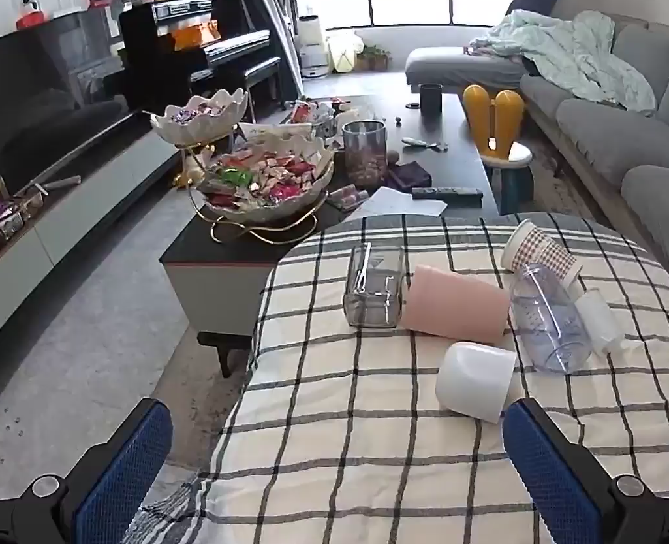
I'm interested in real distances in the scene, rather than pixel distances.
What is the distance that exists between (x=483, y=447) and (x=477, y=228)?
1.178ft

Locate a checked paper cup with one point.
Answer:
(542,249)

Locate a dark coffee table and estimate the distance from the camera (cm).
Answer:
(446, 151), 107.6 cm

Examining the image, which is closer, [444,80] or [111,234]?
[111,234]

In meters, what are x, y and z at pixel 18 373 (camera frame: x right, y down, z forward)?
(-1.174, 0.362, 1.109)

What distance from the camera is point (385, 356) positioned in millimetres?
418

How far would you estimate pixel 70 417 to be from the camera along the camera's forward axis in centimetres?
95.7

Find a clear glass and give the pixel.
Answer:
(373,285)

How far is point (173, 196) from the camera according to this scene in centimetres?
205.7

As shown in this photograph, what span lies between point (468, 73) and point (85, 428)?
2624mm

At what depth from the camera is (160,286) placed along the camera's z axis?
142.0cm

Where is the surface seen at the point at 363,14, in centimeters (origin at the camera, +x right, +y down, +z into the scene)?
(33.1, -306.2, 403.9)

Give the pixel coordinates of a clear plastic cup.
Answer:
(546,318)

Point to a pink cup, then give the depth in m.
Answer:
(455, 302), 0.396 m

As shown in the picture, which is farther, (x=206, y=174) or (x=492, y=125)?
(x=492, y=125)

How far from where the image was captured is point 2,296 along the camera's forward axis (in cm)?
105.0

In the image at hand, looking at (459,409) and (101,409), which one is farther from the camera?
(101,409)

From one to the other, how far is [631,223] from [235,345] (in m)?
1.195

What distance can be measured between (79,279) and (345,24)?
13.642 feet

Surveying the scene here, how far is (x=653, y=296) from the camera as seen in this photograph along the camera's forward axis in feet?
1.381

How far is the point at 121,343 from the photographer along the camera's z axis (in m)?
1.192

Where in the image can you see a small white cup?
(600, 320)

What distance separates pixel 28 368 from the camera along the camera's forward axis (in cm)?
113.1
